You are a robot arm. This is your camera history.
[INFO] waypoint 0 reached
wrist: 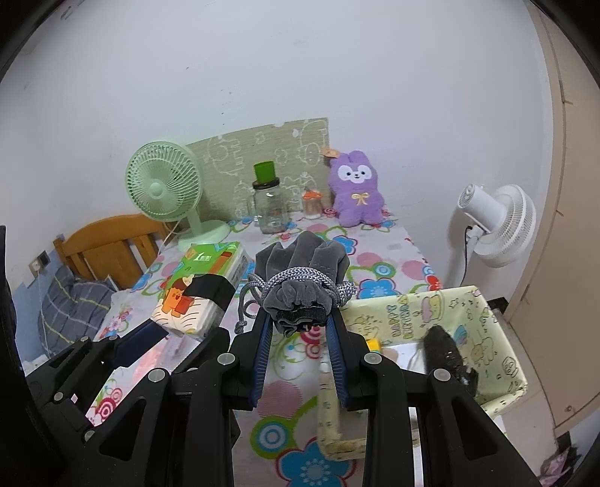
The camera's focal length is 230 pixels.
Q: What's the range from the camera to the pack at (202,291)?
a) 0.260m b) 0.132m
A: b
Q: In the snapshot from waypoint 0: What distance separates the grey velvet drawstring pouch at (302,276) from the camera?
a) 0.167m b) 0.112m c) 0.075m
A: b
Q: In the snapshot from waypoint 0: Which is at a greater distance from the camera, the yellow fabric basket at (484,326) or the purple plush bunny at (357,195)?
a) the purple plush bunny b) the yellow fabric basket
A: a
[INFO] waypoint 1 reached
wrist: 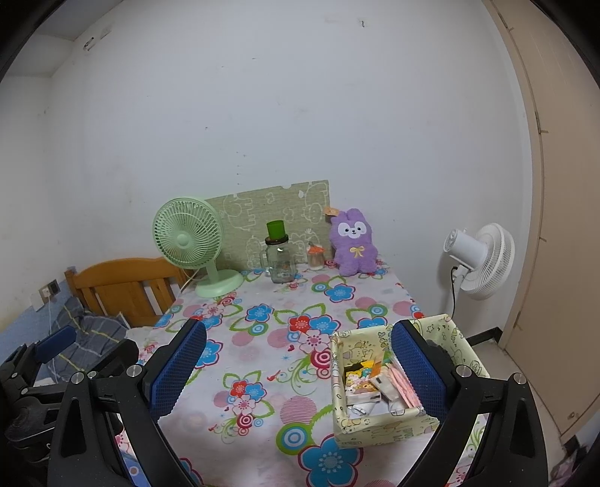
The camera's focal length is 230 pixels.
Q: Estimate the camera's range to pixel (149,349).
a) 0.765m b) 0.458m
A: b
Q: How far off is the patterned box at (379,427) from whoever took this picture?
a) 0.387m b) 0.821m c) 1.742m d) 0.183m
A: d
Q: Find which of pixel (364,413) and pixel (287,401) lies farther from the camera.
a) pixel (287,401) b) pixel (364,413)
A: a
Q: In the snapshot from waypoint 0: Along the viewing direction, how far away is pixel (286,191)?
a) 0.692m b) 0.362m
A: a
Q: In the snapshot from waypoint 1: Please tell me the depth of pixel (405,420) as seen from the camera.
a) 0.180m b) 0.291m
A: a
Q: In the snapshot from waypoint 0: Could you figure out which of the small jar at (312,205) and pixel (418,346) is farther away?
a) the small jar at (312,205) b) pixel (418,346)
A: a
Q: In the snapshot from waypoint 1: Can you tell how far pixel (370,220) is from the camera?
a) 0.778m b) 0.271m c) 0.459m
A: a
